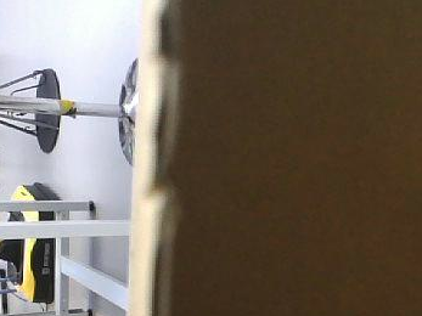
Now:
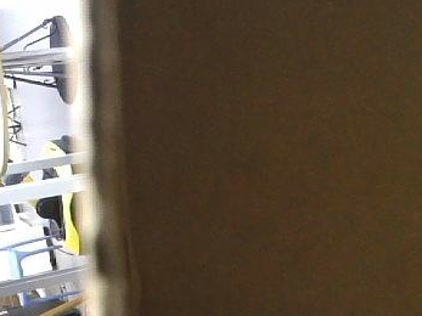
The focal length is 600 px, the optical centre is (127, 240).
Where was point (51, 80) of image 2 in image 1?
[32, 128]
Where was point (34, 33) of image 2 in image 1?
[23, 81]
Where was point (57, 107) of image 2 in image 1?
[34, 154]
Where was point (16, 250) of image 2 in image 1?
out of view
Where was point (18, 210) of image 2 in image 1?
out of view
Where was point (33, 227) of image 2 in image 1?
out of view
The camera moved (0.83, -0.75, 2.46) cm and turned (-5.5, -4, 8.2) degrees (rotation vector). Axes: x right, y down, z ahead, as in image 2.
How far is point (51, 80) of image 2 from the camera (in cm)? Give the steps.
In image 1: (32, 128)
Lens distortion: small
Without the rotation = (32, 128) rotated by (5.5, 4, -8.2) degrees = (54, 81)
Parallax in x = 54 - 51 = 3 px, too small to triangulate
Depth ~ 361.0 cm
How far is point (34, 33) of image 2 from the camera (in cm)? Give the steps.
In image 1: (23, 81)
Lens distortion: small
Without the rotation = (23, 81) rotated by (5.5, 4, -8.2) degrees = (37, 34)
Parallax in x = 37 - 34 = 3 px, too small to triangulate
Depth ~ 358.8 cm
